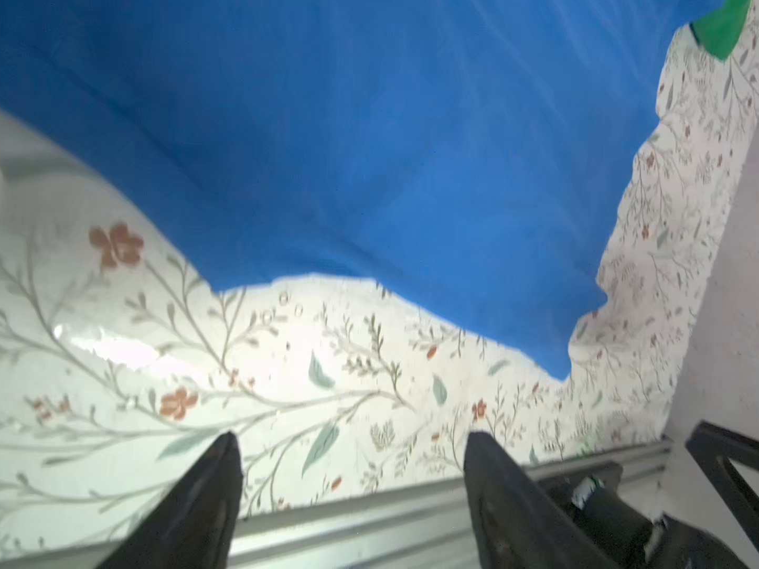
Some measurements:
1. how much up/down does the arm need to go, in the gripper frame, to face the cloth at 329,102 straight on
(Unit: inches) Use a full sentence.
The end-effector-frame vertical offset from the gripper line to the cloth at 329,102 comes out to 2.8 inches up.
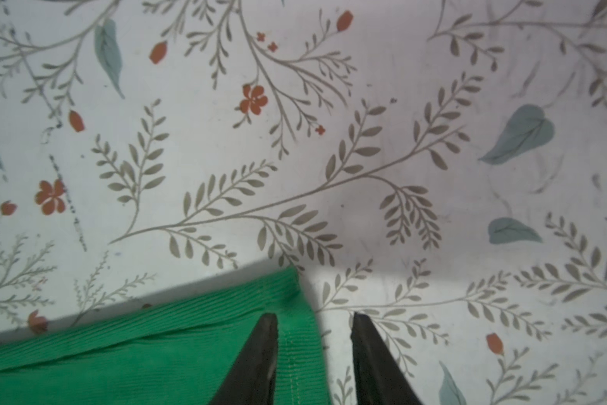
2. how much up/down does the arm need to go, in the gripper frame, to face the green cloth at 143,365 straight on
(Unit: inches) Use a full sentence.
The end-effector-frame vertical offset from the gripper line to the green cloth comes out to 1.8 inches down.
